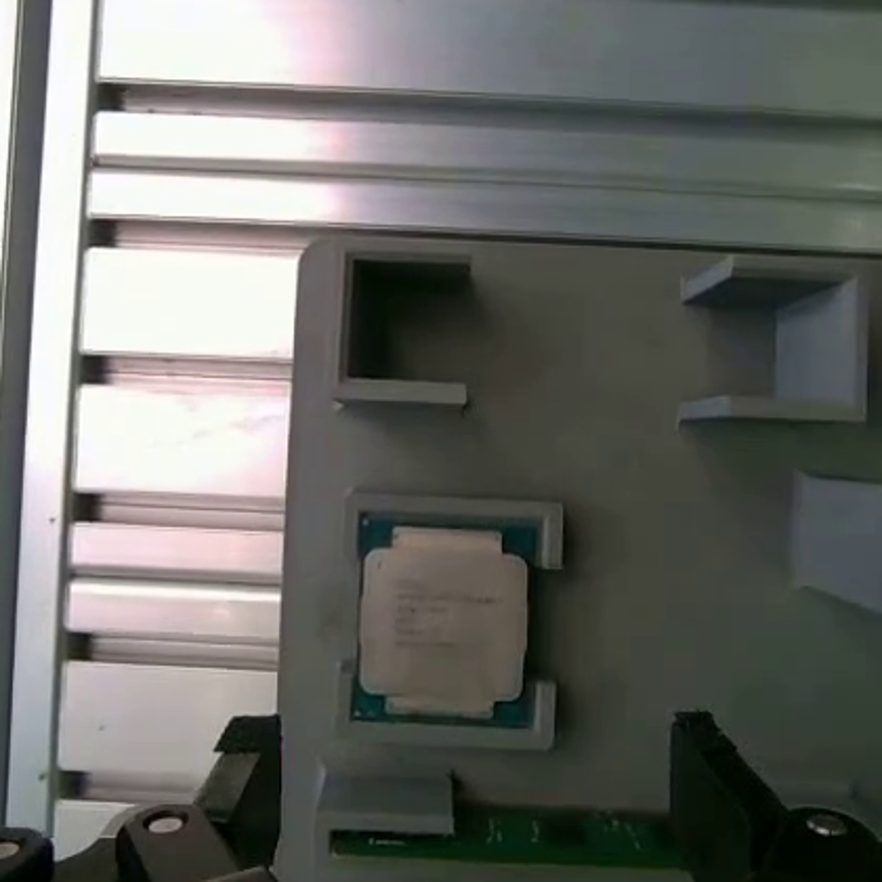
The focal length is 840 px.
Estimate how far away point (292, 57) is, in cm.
24.0
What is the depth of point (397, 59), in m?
0.240
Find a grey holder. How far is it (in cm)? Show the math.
Location: (813, 305)
Endpoints: (772, 259), (772, 418)
Size in the image = 418 - 259 = 159 px
Actual size: about 3.7 cm
Distance = focal length * actual size / size in the image = 840 * 3.7 / 159 = 19.5 cm
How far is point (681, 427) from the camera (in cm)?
23.0
